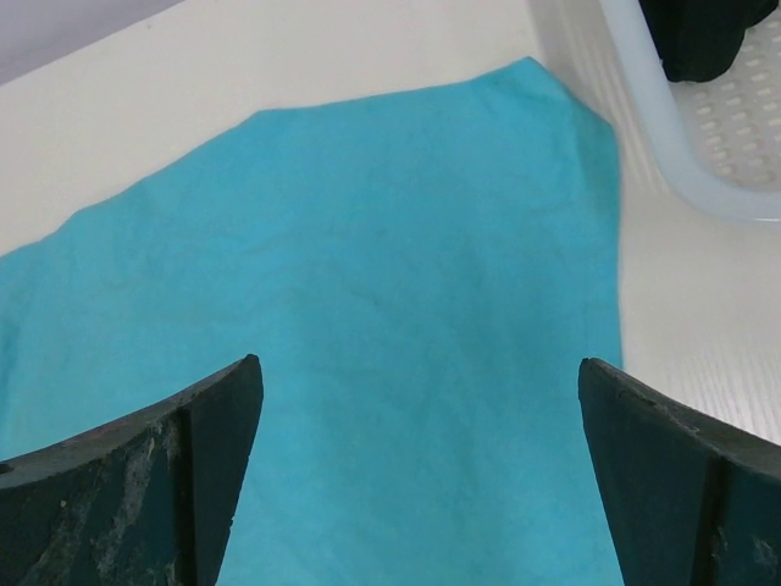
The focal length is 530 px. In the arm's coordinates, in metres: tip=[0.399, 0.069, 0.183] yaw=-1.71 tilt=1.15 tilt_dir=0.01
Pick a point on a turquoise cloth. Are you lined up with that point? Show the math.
Turquoise cloth: at (370, 243)
Where the gripper would land, going straight down: (513, 402)
Gap right in the image ≈ -0.089 m
Gap up in the image ≈ 0.104 m
Image right, in the arm's axes = (cos(yaw), sin(yaw)) = (cos(-1.71), sin(-1.71)) = (-0.139, -0.990)
Image up, in the arm's axes = (-sin(yaw), cos(yaw)) = (0.990, -0.139)
Move = gap right · image right + gap up · image up = -0.089 · (-0.139, -0.990) + 0.104 · (0.990, -0.139) = (0.115, 0.074) m
New position = tip + move = (0.399, 0.069) + (0.115, 0.074) = (0.514, 0.143) m
Distance to move = √(0.115² + 0.074²) = 0.137 m
Lined up (within 0.02 m)? 0.137 ≥ 0.02, so no
